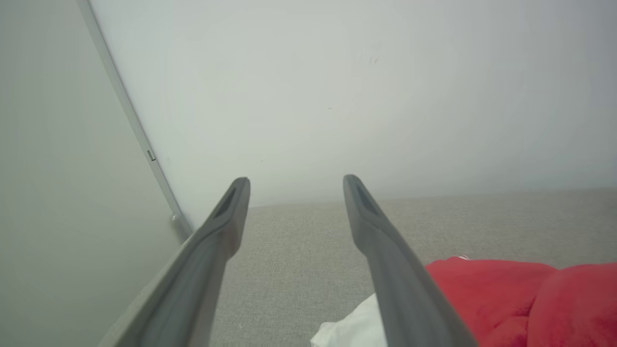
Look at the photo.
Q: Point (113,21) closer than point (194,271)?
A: No
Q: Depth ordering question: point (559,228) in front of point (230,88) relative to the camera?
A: Yes
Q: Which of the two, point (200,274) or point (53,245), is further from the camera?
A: Point (53,245)
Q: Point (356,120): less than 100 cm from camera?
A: Yes
